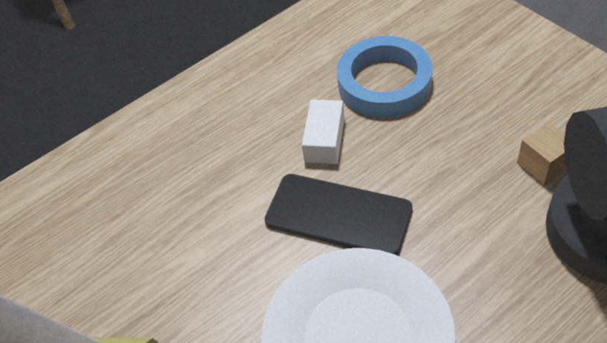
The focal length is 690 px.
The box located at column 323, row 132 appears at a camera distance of 728 mm.
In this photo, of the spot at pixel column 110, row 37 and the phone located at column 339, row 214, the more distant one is the spot at pixel column 110, row 37.
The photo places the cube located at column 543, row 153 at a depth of 672 mm.
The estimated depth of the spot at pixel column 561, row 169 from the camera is 696 mm.
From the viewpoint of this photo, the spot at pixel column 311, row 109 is 749 mm away.
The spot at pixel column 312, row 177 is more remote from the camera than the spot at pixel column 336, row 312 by 102 mm.
